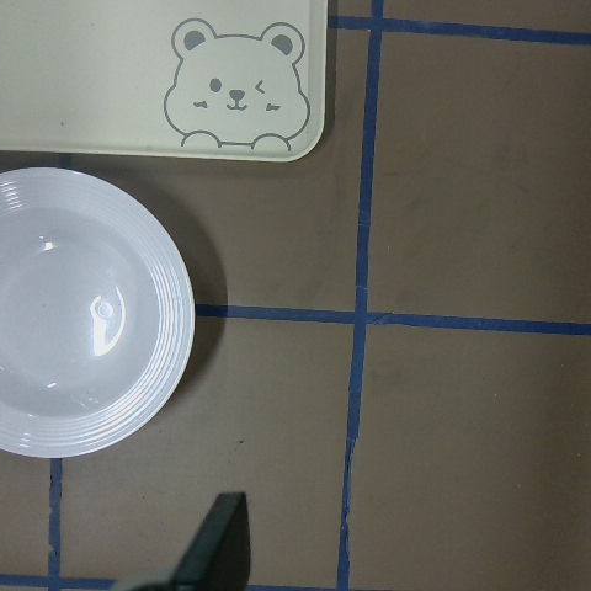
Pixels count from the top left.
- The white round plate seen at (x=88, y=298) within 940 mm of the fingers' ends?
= Yep.
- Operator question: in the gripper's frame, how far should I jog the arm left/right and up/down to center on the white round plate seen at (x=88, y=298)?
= Left by 249 mm, up by 27 mm.
